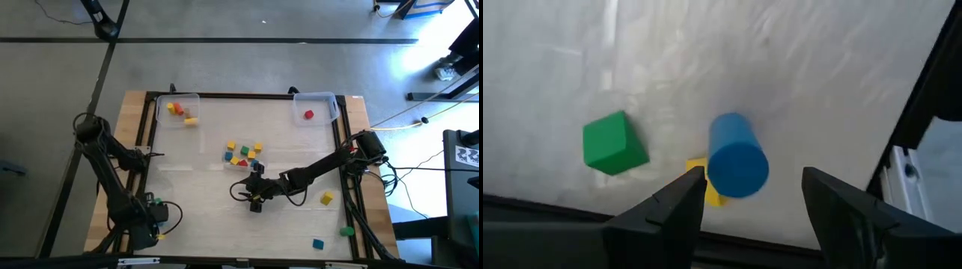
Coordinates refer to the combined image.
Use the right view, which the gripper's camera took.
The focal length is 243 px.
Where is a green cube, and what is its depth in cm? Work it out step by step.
Pixel: (614, 143)
Endpoints: (600, 119), (622, 172)
Apparent size = √((622 − 600)² + (172 − 119)²) = 57 px
Physical size ≈ 3.8 cm
Depth = focal length × physical size ÷ apparent size = 243 × 3.8 ÷ 57 = 16.2 cm
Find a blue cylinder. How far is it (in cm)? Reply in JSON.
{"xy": [736, 155], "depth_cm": 11.2}
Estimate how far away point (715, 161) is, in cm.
11.2
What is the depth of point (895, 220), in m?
0.060
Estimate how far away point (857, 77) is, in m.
0.162
